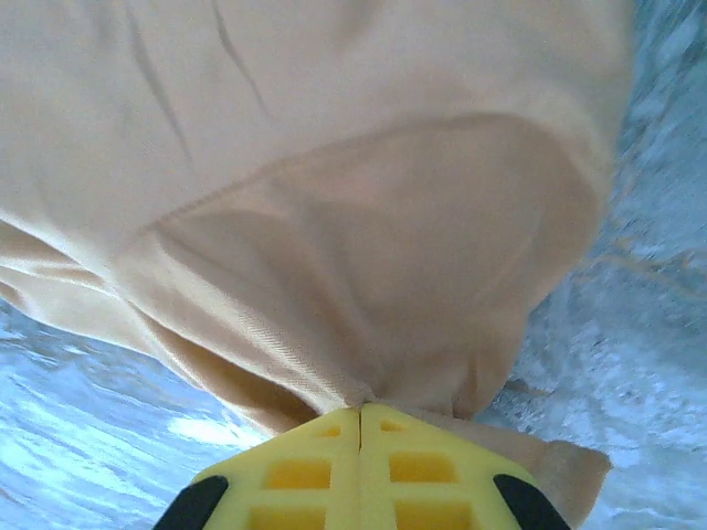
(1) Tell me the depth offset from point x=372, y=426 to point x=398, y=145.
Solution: About 6.9cm.
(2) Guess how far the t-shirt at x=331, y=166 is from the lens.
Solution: About 15.1cm.
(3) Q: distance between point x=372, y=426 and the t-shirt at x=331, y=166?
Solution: About 9.7cm.
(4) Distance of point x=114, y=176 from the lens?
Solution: About 15.4cm.
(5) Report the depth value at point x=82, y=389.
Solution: About 19.8cm.
